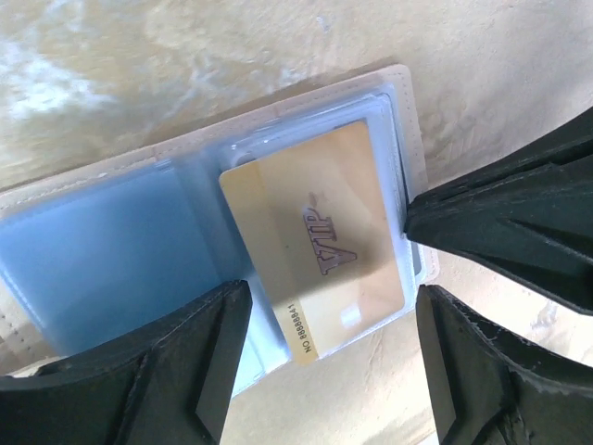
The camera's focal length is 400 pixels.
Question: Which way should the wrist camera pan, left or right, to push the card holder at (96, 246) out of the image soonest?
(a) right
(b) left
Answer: (a) right

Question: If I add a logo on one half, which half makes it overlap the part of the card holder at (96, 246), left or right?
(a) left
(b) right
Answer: (a) left

